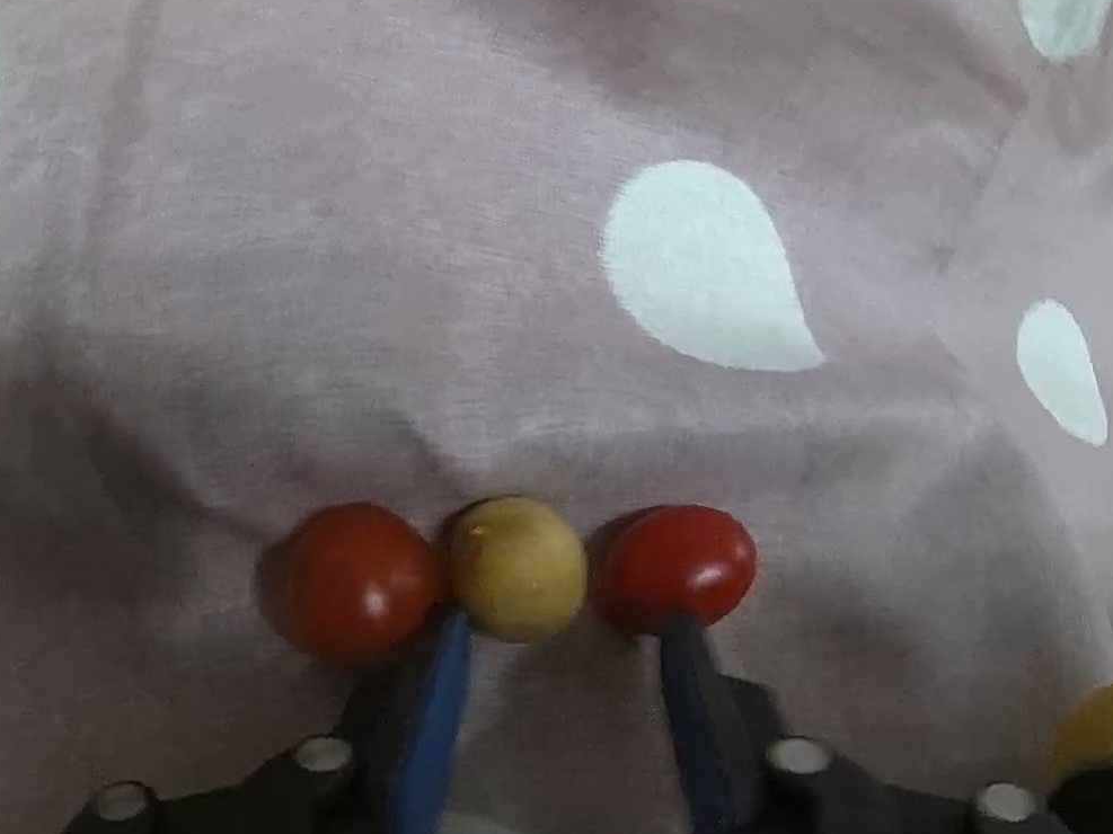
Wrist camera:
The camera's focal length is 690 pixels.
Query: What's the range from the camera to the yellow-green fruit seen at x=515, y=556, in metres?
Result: 0.114 metres
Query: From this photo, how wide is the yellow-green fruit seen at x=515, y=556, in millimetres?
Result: 23 millimetres
